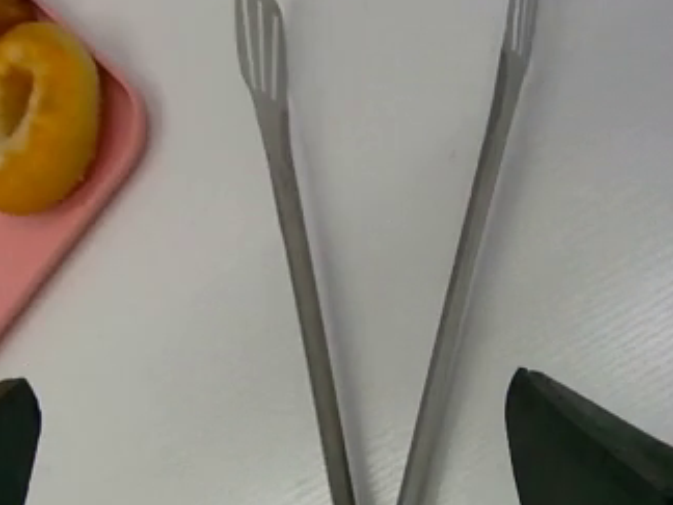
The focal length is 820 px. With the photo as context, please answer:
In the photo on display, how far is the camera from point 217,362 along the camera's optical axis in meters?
0.377

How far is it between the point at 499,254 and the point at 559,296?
0.030 m

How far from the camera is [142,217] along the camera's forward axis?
41.1 centimetres

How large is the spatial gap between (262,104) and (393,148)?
7.3cm

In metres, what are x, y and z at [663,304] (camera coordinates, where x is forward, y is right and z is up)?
(0.313, 0.123, -0.020)

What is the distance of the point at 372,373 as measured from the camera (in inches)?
13.74

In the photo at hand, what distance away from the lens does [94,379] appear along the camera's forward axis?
1.311 feet

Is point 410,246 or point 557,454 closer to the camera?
point 557,454

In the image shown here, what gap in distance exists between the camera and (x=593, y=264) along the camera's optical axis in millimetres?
326

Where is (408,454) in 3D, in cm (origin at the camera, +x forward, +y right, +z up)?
(33.4, 2.9, -8.2)

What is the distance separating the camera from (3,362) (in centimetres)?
42.2

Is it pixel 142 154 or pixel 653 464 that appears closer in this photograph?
pixel 653 464

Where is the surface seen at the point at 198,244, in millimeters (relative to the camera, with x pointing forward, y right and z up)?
(396, -67, 4)

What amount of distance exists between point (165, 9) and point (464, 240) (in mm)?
211

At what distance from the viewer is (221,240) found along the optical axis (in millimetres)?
392

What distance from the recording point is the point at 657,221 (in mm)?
321

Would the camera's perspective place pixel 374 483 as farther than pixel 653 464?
Yes

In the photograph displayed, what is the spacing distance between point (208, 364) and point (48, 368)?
9.4cm

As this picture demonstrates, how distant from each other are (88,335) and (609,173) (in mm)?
256

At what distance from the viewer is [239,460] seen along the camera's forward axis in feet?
1.187

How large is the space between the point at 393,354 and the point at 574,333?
0.074m

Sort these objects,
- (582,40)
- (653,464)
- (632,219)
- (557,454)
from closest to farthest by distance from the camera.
(653,464), (557,454), (632,219), (582,40)

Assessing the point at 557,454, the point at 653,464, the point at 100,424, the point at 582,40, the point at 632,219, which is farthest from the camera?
the point at 100,424
